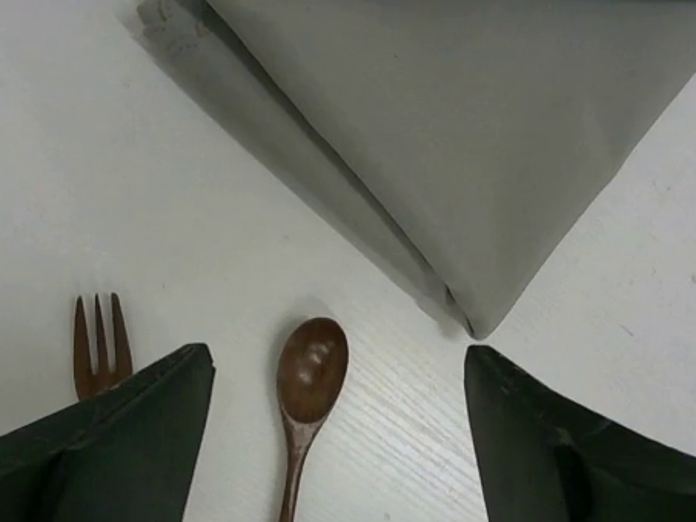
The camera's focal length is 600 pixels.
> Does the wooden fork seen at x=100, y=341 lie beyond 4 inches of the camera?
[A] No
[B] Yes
[B]
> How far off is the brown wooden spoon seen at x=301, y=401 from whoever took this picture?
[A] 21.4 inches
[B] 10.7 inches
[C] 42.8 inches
[B]
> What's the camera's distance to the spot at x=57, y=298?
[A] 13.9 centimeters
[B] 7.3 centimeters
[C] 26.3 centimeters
[C]
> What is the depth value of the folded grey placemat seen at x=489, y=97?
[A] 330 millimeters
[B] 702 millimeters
[A]
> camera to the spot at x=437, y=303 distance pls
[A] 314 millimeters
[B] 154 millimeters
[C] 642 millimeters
[A]
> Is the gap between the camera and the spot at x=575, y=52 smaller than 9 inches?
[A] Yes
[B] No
[B]
